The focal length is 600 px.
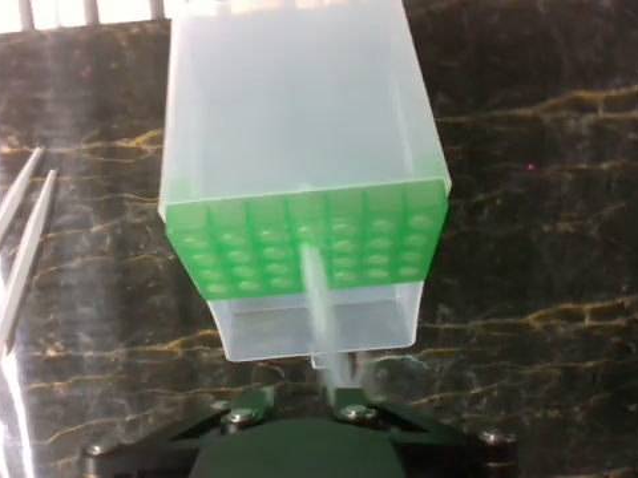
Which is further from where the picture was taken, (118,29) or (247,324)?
(247,324)

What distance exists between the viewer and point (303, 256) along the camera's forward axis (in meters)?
0.278

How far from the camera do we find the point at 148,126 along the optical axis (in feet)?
1.253

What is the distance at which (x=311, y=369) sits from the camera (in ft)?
1.442

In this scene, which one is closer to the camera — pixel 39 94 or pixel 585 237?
pixel 39 94

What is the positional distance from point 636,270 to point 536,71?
15.8cm

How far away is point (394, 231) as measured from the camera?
0.269m

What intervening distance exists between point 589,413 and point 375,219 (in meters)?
0.301

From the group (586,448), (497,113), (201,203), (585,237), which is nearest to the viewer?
(201,203)

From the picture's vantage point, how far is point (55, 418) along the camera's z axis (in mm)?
444

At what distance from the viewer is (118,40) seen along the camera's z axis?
0.366m

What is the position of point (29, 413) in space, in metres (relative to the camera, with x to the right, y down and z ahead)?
(-0.213, 0.128, 0.442)

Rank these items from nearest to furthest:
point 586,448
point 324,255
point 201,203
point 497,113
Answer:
point 201,203
point 324,255
point 497,113
point 586,448

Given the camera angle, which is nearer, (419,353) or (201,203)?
(201,203)

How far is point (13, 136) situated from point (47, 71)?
1.88 inches

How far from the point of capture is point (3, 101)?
0.374 metres

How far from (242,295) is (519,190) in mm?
204

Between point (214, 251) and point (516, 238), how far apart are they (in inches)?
9.14

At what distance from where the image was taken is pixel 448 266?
16.48 inches

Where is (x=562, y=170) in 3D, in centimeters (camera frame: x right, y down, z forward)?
(16.1, -4.5, 40.1)

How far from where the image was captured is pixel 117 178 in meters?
0.391

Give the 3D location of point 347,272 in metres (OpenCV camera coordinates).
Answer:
(0.014, 0.017, 0.303)

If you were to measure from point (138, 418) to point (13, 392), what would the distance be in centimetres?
9.1
